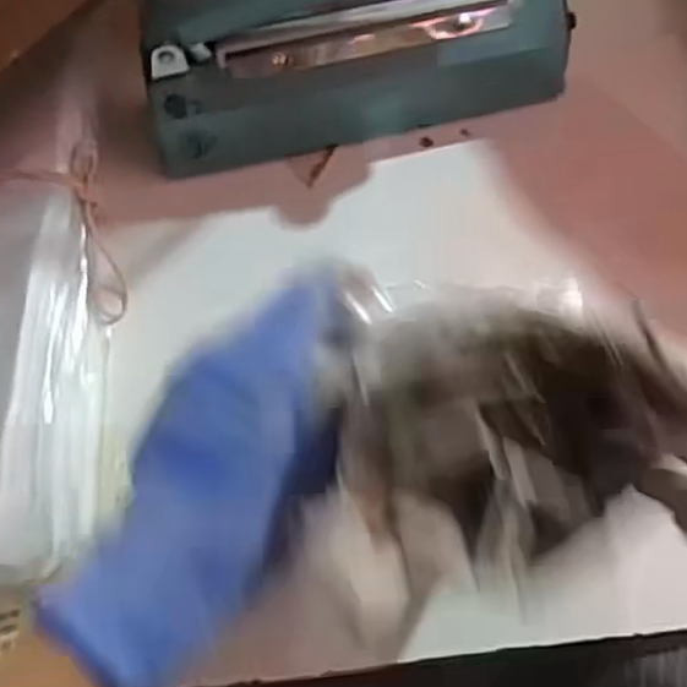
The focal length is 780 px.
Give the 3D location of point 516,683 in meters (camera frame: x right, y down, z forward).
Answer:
(0.133, 0.259, 0.600)

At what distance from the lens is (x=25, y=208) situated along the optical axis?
506mm

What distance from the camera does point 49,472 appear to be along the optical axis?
46.7 centimetres

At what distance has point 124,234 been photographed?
558 millimetres

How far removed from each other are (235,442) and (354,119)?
374 mm

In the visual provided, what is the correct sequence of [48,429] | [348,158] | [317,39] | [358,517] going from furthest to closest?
[348,158] > [317,39] > [48,429] > [358,517]

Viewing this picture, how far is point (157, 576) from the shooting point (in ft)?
0.812

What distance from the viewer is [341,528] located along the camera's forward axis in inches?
9.18

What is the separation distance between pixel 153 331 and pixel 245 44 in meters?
0.208

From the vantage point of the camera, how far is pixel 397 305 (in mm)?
542

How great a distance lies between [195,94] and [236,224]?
96mm

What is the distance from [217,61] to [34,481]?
0.289 metres

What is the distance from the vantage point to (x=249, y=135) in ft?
1.837

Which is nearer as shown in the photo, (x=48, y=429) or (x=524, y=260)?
(x=48, y=429)

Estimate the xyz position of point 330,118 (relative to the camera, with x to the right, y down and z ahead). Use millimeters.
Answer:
(-9, -165, 560)

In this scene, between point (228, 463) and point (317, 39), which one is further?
point (317, 39)

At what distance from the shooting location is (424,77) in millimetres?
547

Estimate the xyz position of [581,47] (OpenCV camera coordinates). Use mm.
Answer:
(193, -241, 603)

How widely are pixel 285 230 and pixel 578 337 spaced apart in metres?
0.357

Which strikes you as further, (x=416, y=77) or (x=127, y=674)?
(x=416, y=77)

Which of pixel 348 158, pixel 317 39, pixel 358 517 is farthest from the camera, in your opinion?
pixel 348 158

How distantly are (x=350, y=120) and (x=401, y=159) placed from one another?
0.161 ft

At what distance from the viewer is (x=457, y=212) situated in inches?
22.42
